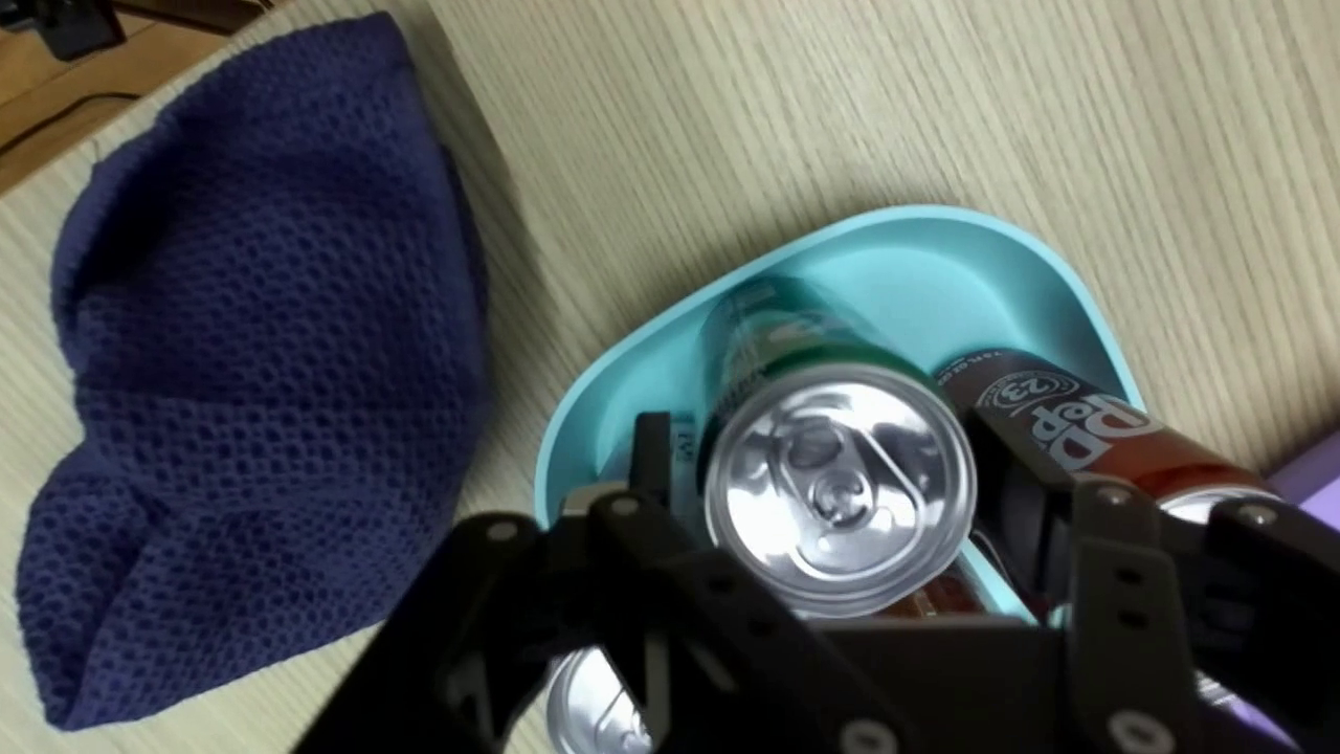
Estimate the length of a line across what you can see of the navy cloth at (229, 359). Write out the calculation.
Actual size ≈ 15.2 cm
Edges: (166, 106), (303, 654)
Size in the image = √((303 − 166)² + (654 − 106)²) = 565 px
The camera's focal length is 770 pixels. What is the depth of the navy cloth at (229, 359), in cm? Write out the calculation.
Depth = focal length × actual size / size in the image = 770 × 15.2 / 565 = 20.7 cm
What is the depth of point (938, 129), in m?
0.244
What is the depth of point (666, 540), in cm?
11.4
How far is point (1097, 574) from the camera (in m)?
0.098
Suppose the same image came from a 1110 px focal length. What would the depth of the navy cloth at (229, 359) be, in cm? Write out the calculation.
Depth = focal length × actual size / size in the image = 1110 × 15.2 / 565 = 29.9 cm
